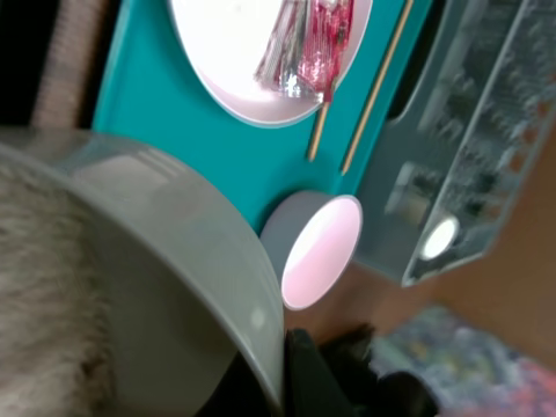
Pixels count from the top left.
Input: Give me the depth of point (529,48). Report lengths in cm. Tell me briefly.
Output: Relative to the camera, point (529,48) sits at a depth of 56.8cm.
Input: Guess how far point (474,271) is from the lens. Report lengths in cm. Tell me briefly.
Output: The estimated depth of point (474,271) from the camera is 100.2cm.
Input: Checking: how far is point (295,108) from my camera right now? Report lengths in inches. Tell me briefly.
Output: The distance from the camera to point (295,108) is 11.5in.
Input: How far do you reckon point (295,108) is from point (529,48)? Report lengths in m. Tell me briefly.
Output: Measured in 3D, the distance from point (295,108) to point (529,48) is 0.493m.
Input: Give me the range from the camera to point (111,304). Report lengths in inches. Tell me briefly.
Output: Point (111,304) sits 4.3in from the camera.
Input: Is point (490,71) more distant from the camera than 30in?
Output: Nope
